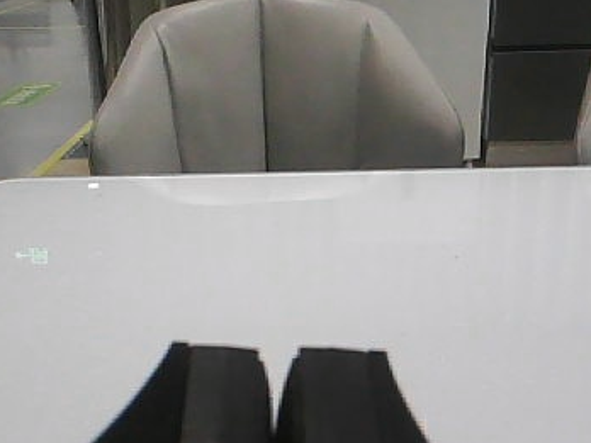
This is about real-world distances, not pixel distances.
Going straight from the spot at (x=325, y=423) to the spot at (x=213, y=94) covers 106.3 cm.
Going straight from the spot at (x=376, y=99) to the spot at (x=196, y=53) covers 25.1 cm.
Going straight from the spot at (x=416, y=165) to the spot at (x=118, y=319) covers 59.2 cm.
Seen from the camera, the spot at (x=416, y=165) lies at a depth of 108.5 cm.
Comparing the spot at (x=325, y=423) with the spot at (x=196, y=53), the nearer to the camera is the spot at (x=325, y=423).
